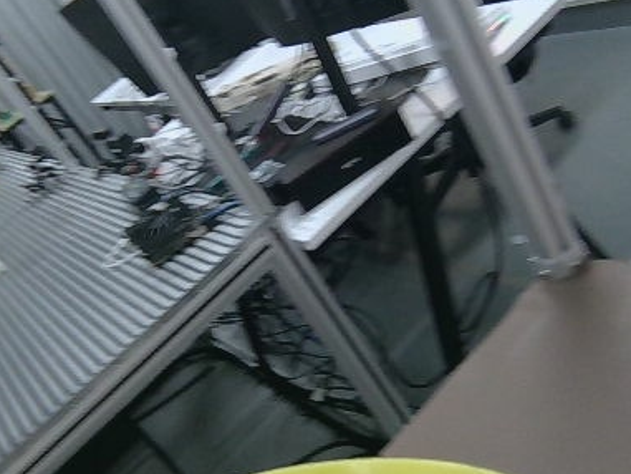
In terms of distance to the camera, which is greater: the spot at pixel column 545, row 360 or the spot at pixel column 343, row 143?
The spot at pixel column 343, row 143
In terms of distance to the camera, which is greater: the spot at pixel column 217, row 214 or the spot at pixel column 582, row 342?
The spot at pixel column 217, row 214
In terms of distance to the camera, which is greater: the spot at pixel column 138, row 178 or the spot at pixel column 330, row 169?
The spot at pixel column 138, row 178
